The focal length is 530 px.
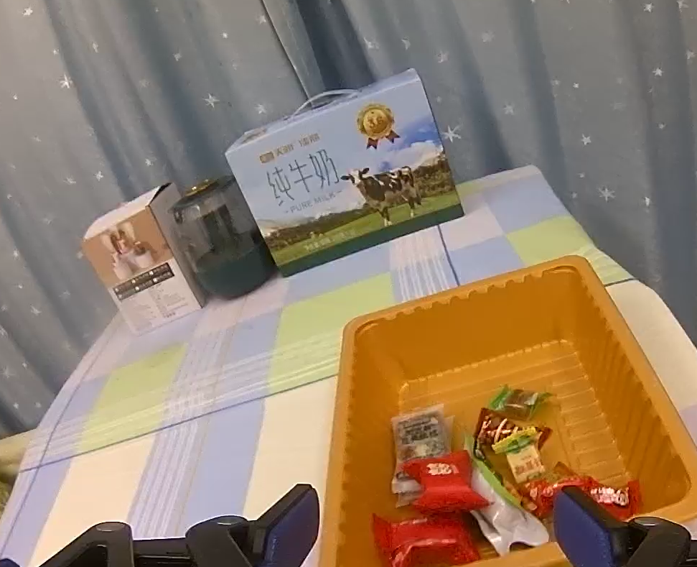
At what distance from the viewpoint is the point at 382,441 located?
1.292 ft

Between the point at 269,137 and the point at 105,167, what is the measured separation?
17.15 inches

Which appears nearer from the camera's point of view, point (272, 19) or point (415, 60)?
point (272, 19)

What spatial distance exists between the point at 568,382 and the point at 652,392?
0.12m

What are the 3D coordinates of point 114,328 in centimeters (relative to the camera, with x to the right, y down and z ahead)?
(-42.9, 6.6, 91.5)

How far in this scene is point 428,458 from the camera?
1.145 feet

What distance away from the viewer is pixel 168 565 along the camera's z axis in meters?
0.08

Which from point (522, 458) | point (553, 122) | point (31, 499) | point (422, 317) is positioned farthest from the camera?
point (553, 122)

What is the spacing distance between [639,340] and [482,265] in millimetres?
224

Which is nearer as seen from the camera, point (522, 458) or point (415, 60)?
point (522, 458)

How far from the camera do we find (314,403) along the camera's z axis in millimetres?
506

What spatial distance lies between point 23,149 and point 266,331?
0.71 metres

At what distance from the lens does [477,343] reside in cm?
45.6

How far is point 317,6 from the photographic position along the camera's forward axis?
0.82m

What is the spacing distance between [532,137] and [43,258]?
1.01 meters

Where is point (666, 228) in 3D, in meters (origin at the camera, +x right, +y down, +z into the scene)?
(0.634, -0.131, 0.954)

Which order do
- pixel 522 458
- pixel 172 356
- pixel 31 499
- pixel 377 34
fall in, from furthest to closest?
pixel 377 34
pixel 172 356
pixel 31 499
pixel 522 458

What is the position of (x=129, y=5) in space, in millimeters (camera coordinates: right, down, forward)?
(-406, -506, 818)

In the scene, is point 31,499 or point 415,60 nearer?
point 31,499

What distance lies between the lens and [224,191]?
0.75m

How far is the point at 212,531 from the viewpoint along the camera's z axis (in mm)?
88

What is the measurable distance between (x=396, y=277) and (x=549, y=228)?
19.5 cm

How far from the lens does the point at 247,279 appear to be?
781 millimetres
